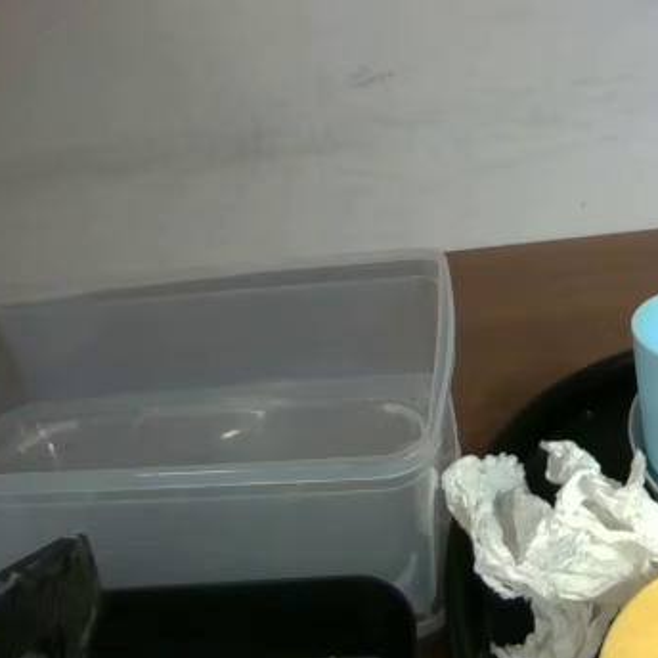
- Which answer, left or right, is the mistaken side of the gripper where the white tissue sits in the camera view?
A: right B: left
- B: left
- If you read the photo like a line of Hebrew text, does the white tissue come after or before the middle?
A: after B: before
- B: before
